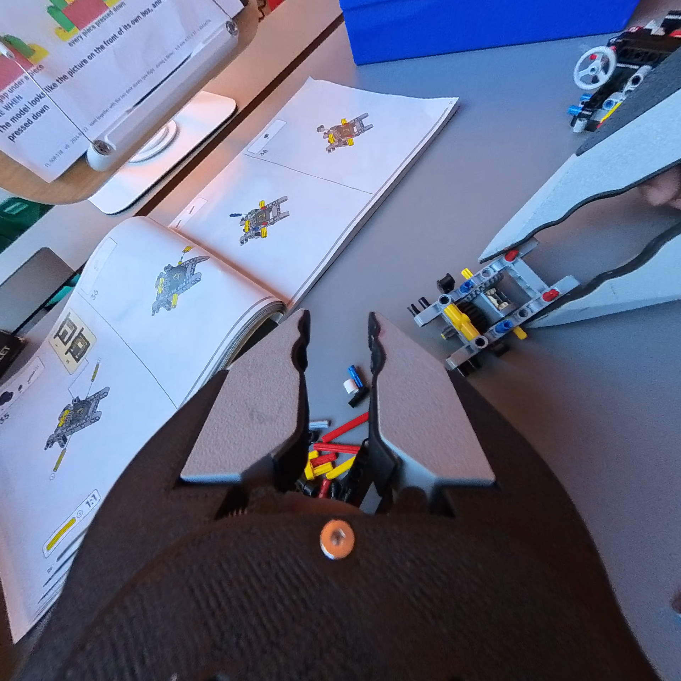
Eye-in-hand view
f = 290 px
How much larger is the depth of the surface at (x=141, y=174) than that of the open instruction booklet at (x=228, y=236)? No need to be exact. 9cm.
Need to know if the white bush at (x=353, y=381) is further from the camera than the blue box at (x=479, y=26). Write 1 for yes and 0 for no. 0
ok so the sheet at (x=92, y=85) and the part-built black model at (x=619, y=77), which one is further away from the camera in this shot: The sheet.
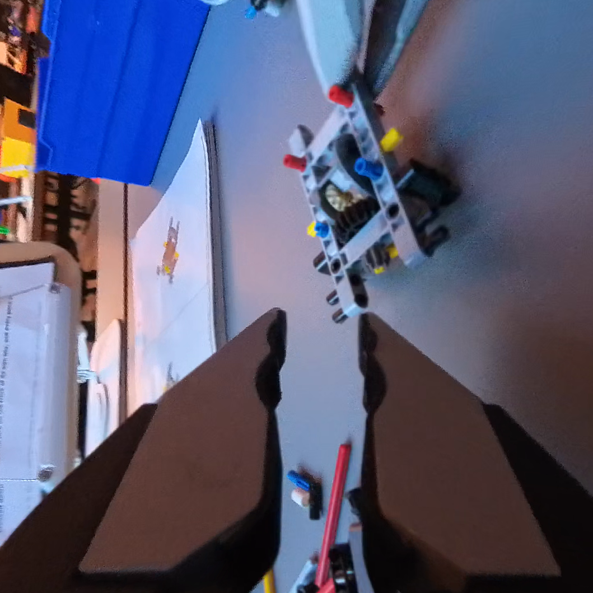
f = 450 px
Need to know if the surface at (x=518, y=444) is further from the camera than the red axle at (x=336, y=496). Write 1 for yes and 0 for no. 0
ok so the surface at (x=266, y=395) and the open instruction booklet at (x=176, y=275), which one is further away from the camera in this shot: The open instruction booklet at (x=176, y=275).
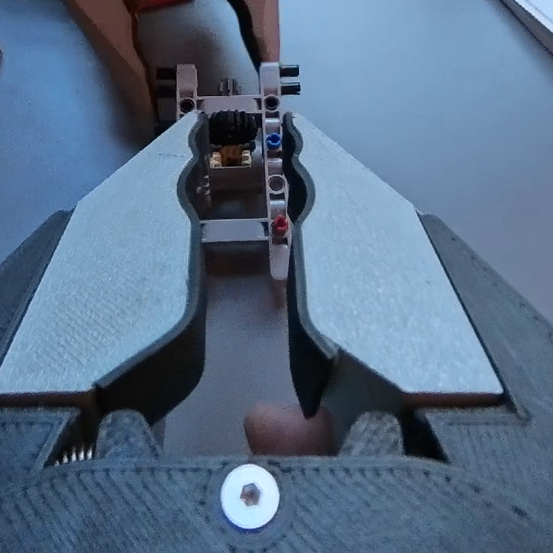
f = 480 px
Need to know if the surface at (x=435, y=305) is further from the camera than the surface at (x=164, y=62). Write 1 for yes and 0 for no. 0
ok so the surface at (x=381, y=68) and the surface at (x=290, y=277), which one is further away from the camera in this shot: The surface at (x=381, y=68).
